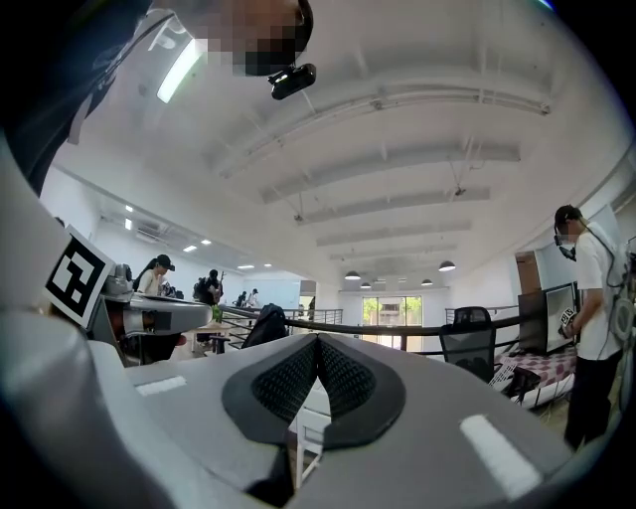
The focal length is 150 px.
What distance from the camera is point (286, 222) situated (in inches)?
164.10

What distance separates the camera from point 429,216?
3414 mm

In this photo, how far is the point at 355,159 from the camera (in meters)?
2.238

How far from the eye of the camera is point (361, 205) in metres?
3.523

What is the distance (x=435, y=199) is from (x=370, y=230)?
2034 mm

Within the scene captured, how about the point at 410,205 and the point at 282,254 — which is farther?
the point at 282,254

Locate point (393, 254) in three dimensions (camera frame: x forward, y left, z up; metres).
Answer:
(5.167, -2.683, 0.186)

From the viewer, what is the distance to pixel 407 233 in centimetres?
408.7

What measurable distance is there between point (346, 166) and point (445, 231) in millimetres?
3573

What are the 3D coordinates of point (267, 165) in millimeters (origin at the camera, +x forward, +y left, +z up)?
(2333, 917, 1659)

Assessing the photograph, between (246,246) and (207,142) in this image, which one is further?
(246,246)

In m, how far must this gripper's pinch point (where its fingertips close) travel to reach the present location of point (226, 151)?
2.826

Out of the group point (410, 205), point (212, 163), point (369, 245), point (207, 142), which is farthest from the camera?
point (369, 245)

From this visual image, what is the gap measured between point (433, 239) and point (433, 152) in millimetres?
3171

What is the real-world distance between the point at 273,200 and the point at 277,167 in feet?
2.995

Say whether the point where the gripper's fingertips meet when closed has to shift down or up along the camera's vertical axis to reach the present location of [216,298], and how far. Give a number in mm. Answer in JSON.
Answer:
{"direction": "down", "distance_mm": 767}

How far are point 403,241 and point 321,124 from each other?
425.6cm

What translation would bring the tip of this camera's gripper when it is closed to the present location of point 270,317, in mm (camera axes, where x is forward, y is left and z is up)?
(1374, 506, -563)

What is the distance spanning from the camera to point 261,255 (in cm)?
370.4

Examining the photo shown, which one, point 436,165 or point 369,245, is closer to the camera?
point 436,165

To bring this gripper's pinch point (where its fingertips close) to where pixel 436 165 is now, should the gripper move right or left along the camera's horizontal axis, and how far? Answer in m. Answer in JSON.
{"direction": "right", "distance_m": 2.126}

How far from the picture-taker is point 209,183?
232.5 centimetres

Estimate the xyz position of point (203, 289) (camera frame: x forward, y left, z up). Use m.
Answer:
(2.695, 2.473, -0.652)

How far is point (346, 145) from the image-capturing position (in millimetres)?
1985

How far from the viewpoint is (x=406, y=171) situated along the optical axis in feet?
7.693

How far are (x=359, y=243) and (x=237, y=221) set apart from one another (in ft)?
12.252

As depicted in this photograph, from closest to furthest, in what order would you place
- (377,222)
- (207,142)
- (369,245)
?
(207,142), (377,222), (369,245)
